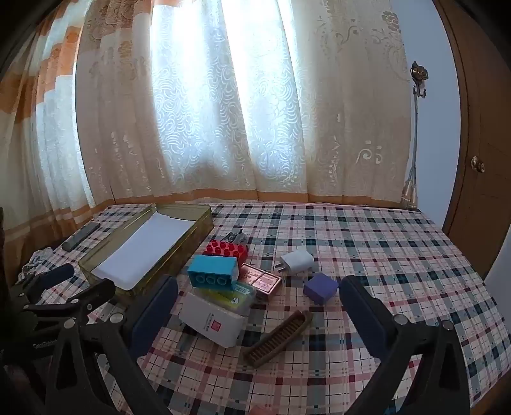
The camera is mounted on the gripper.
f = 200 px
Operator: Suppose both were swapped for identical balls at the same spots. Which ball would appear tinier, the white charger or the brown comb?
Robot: the white charger
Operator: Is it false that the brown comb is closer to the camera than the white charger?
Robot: no
